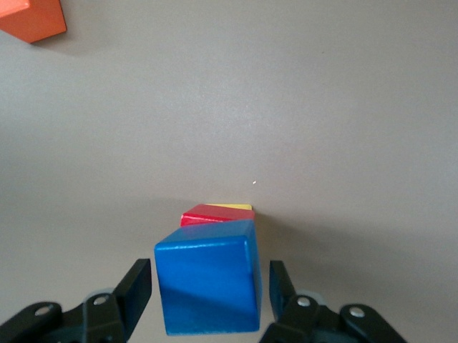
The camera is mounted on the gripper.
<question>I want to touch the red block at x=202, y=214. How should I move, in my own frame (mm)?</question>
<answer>10 millimeters left / 22 millimeters up / 52 millimeters forward</answer>
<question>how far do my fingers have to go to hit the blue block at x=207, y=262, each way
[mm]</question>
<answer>1 millimeter left / 16 millimeters up / 20 millimeters back</answer>
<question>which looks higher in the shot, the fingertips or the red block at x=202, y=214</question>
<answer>the red block at x=202, y=214</answer>
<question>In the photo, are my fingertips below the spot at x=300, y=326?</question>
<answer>no</answer>
